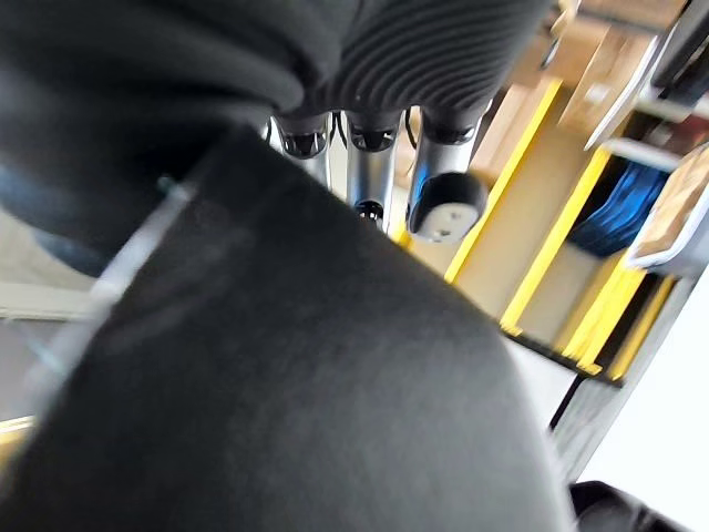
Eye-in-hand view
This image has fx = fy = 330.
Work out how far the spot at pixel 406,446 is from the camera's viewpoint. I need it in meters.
Roughly 0.045 meters from the viewpoint.
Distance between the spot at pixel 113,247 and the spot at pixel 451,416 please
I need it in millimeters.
~64 millimeters
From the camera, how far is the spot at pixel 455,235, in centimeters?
Around 13.9 centimeters.
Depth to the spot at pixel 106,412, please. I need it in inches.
Around 1.4 inches.
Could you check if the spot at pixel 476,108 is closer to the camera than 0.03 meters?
No
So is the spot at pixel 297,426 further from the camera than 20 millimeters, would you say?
Yes
